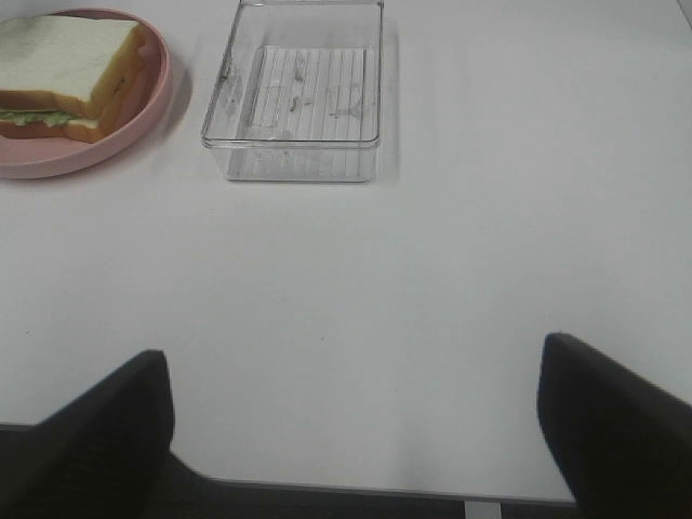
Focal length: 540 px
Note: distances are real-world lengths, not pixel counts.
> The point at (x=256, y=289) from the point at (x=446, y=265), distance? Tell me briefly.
Best guess: 13.4 cm.
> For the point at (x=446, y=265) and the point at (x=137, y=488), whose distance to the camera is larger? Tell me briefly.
The point at (x=446, y=265), I'd say.
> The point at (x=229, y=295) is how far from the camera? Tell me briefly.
37.6 cm, roughly.
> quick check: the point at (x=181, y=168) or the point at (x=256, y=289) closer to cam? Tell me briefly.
The closer one is the point at (x=256, y=289).
